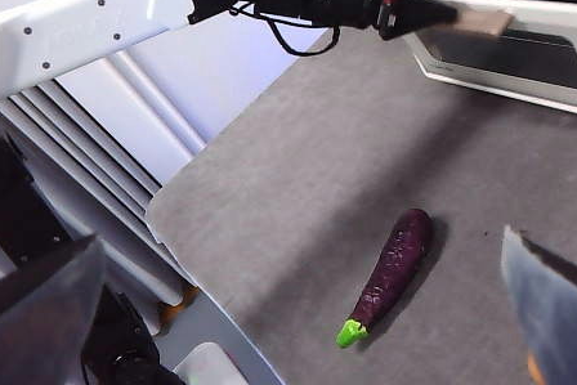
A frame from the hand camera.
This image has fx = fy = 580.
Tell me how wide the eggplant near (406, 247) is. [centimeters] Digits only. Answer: 3.8
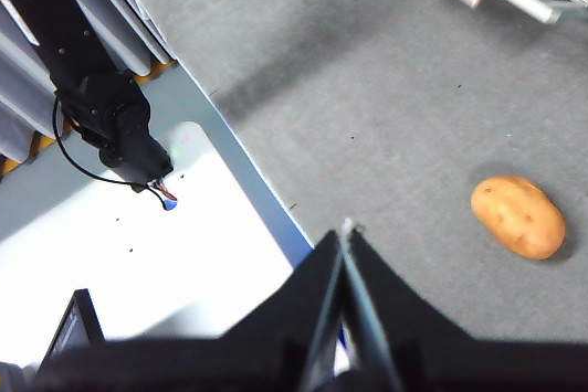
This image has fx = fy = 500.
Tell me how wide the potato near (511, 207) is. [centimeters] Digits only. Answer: 5.9
